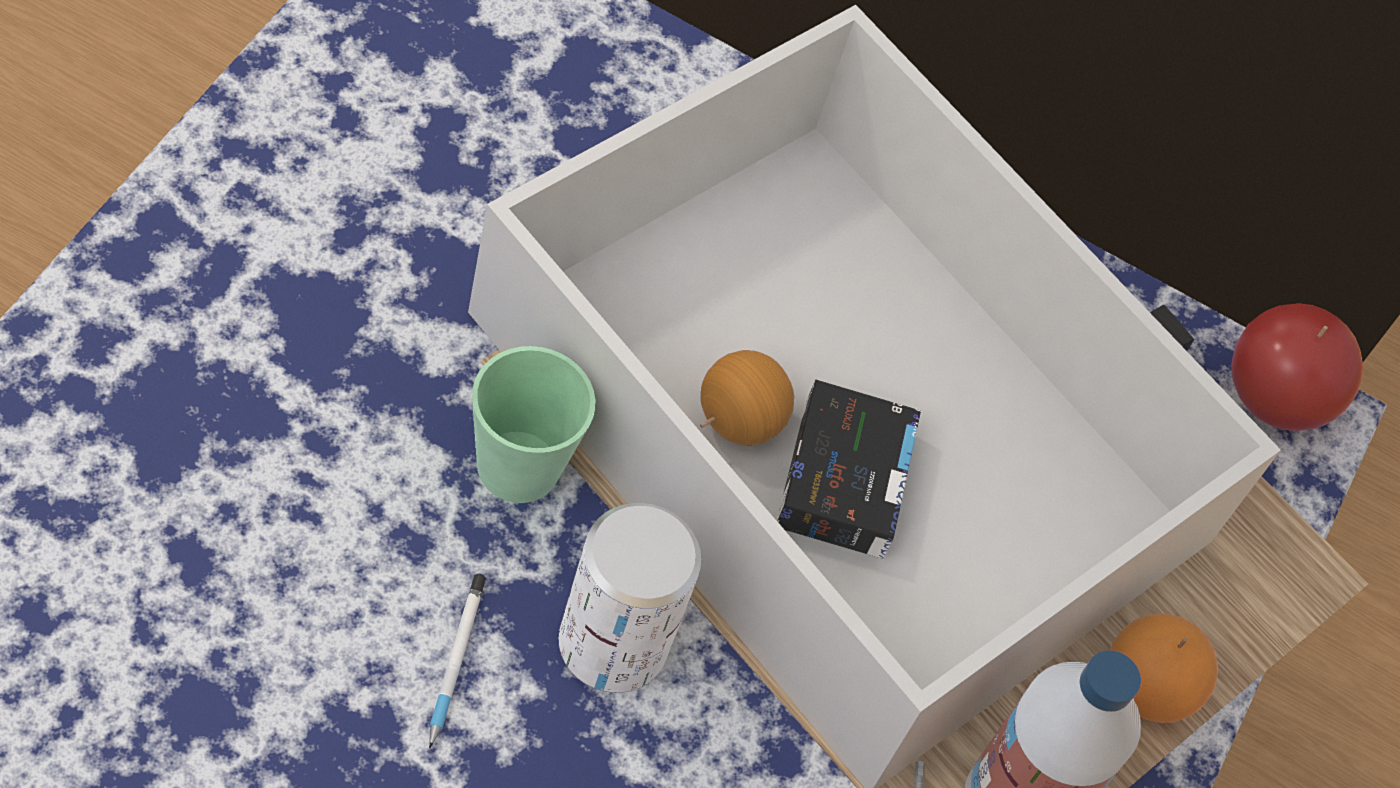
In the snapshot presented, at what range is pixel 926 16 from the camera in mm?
1972

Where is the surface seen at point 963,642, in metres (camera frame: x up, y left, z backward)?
(-0.153, -0.162, -1.507)

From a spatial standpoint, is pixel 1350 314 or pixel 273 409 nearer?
pixel 273 409

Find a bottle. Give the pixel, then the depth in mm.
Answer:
(1066,728), 1330 mm

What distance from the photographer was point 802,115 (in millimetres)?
1661

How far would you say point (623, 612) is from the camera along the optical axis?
4.463 feet

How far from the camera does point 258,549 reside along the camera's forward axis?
1.461m

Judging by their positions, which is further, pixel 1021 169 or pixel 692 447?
pixel 1021 169

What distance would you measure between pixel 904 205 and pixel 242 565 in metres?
0.510

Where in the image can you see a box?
(849, 469)

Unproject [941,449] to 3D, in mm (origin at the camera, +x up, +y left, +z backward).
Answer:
(-36, -155, -1576)

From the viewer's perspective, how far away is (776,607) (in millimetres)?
1424

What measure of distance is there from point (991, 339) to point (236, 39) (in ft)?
3.524

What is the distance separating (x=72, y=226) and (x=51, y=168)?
6.9cm

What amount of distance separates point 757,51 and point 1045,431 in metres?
0.623

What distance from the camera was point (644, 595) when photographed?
1.352 meters

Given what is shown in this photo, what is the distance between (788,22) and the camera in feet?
6.750

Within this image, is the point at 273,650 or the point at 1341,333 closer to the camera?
the point at 273,650

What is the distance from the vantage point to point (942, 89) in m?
2.025
